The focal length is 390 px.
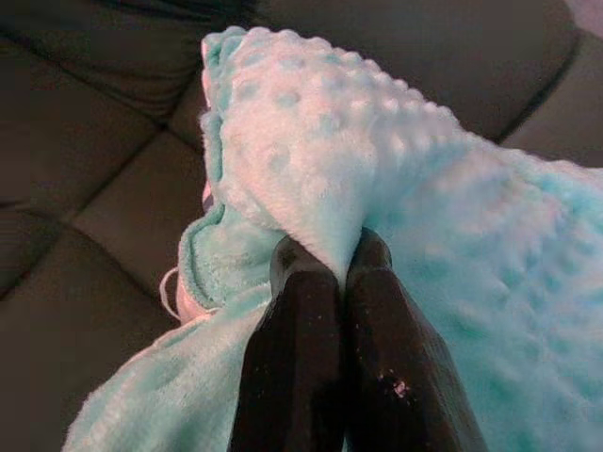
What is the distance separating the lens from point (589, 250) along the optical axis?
15.5cm

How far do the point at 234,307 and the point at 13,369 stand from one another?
0.362 metres

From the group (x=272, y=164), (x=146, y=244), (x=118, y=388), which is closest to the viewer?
(x=118, y=388)

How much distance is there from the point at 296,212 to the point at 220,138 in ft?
0.187

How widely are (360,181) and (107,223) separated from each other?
1.669ft

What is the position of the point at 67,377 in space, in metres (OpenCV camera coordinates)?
(-0.228, 0.143, 0.364)

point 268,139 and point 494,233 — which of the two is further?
point 494,233

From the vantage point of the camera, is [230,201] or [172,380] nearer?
[172,380]

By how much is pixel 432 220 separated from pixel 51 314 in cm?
41.2

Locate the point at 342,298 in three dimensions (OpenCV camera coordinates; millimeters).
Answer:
(7, 14, 75)

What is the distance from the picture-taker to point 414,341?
0.060 meters

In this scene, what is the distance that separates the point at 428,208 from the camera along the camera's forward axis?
0.405 ft

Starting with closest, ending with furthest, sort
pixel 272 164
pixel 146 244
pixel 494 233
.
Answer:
pixel 272 164, pixel 494 233, pixel 146 244

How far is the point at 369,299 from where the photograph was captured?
0.067 metres

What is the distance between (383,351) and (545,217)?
13.7cm

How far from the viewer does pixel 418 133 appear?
133 millimetres

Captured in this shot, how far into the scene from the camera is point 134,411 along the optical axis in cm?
7.7

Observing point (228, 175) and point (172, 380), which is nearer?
point (172, 380)

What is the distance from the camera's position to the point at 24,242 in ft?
1.408

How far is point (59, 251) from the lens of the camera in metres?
0.448

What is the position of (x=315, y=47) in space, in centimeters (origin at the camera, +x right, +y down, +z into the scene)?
(0.4, -7.3, 15.2)

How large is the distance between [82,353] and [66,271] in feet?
0.342

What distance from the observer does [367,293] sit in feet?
0.226
